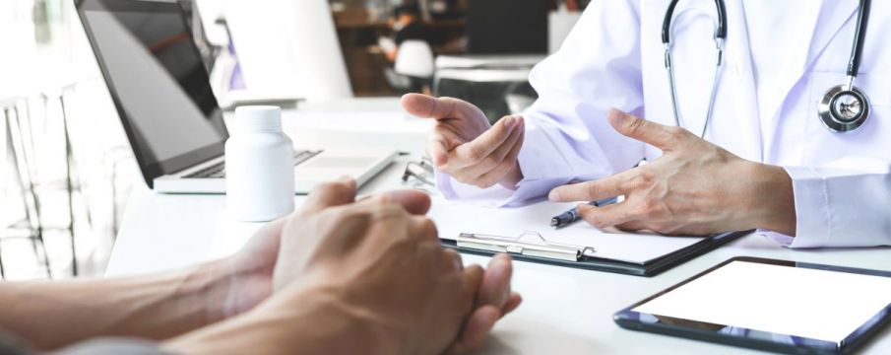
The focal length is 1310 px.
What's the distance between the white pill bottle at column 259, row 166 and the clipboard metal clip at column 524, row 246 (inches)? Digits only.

10.5

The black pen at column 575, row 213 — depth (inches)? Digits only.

45.5

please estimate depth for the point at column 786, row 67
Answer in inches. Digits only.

53.0

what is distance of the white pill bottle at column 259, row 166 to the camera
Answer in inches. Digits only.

45.6

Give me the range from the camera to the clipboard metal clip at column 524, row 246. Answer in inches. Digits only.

40.7

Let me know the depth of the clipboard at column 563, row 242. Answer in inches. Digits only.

42.0

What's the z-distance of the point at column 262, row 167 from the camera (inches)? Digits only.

45.6

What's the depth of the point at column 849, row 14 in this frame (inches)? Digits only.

51.3

